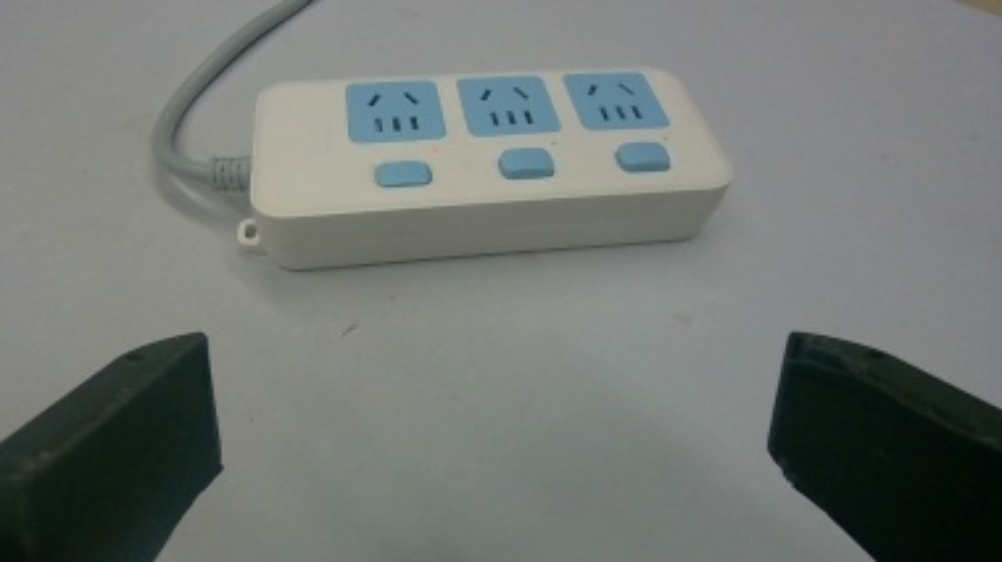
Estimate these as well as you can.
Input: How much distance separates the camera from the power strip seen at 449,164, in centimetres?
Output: 19.5 cm
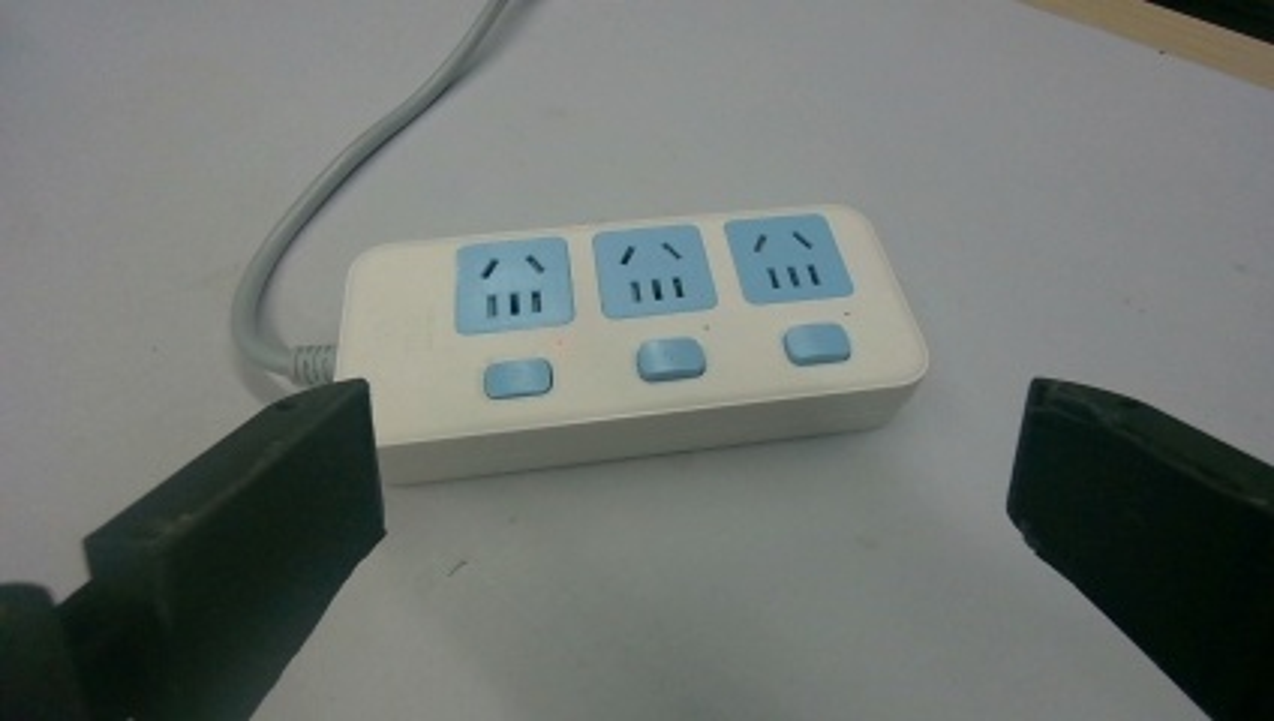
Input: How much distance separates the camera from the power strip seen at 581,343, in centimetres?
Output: 18.4 cm
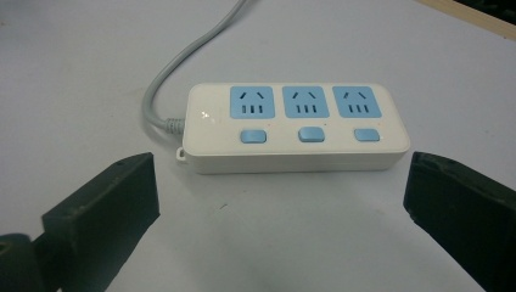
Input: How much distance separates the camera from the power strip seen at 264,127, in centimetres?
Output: 19.5 cm
